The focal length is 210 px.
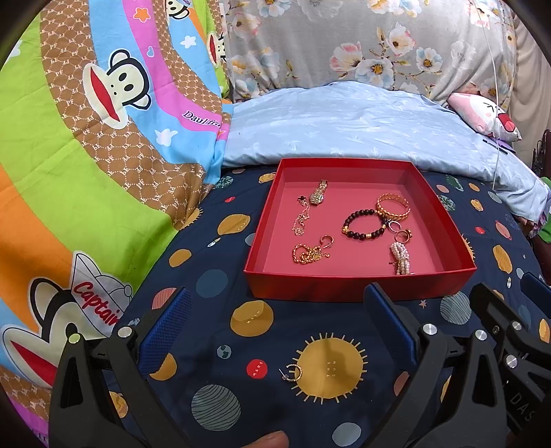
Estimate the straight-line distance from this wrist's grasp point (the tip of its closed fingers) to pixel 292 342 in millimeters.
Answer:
93

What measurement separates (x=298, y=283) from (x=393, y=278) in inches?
3.46

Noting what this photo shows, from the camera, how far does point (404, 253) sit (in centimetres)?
22.5

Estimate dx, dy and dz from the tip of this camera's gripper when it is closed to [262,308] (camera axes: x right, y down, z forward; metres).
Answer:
(-0.014, 0.054, 0.078)

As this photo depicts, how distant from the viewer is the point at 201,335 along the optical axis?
0.619 feet

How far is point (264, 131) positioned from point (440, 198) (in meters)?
0.441

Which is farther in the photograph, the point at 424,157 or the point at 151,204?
the point at 424,157

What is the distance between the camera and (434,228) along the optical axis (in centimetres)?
24.6

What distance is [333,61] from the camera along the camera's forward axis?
0.834 meters

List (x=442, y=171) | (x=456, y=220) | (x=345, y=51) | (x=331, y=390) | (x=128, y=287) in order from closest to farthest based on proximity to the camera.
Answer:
(x=331, y=390) < (x=128, y=287) < (x=456, y=220) < (x=442, y=171) < (x=345, y=51)

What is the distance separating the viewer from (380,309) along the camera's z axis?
8.8 centimetres

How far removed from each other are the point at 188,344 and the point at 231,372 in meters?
0.055

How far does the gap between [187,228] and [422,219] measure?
1.232ft

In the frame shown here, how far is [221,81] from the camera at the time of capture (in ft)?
2.570

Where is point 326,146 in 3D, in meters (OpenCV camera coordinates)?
(0.106, -0.163, 0.418)

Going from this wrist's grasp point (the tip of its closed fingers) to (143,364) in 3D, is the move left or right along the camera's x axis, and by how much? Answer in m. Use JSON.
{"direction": "left", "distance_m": 0.049}

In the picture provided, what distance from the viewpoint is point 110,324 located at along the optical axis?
19.3 centimetres

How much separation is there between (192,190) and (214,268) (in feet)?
0.588

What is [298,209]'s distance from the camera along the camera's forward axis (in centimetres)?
32.6

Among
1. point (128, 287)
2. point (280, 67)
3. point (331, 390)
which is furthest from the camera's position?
point (280, 67)

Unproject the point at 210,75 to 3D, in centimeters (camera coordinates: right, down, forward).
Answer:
(-23.7, -53.7, 60.3)

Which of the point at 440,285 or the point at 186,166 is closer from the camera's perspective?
the point at 440,285

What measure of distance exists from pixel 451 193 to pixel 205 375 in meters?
0.495

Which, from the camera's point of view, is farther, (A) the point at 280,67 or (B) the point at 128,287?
(A) the point at 280,67

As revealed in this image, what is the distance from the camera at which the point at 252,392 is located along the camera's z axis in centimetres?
14.4

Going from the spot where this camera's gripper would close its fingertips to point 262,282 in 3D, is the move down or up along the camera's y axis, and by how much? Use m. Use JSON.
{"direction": "down", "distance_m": 0.020}

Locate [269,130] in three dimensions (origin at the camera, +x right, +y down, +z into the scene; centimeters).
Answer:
(-1.6, -24.4, 51.7)
